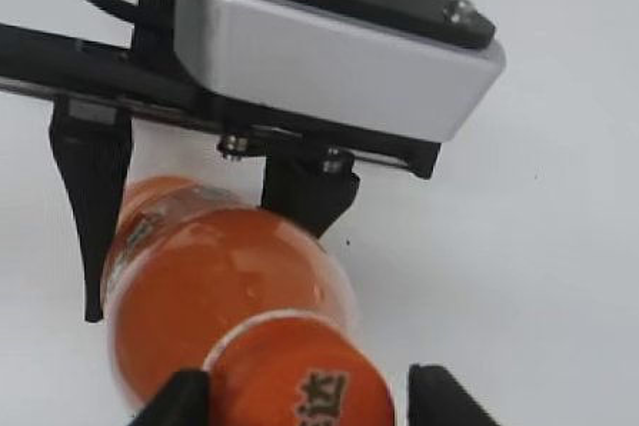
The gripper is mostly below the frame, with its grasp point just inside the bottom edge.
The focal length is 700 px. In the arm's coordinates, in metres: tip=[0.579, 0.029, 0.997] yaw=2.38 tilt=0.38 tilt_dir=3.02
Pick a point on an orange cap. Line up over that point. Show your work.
Orange cap: at (310, 425)
Where the gripper would land: (314, 423)
Offset right in the picture ≈ -0.003 m
Offset up in the picture ≈ 0.004 m
Picture right, in the arm's axes = (cos(yaw), sin(yaw)) = (cos(2.38), sin(2.38)) = (-0.724, 0.690)
Picture up, in the arm's axes = (-sin(yaw), cos(yaw)) = (-0.690, -0.724)
Move = offset right · picture right + offset up · picture up = -0.003 · (-0.724, 0.690) + 0.004 · (-0.690, -0.724) = (-0.001, -0.005) m
Target = tip + move = (0.579, 0.029) + (-0.001, -0.005) = (0.578, 0.024) m
Distance to move = √((-0.001)² + (-0.005)²) = 0.005 m
Lined up before moving (within 0.02 m)? 0.005 < 0.02, so yes
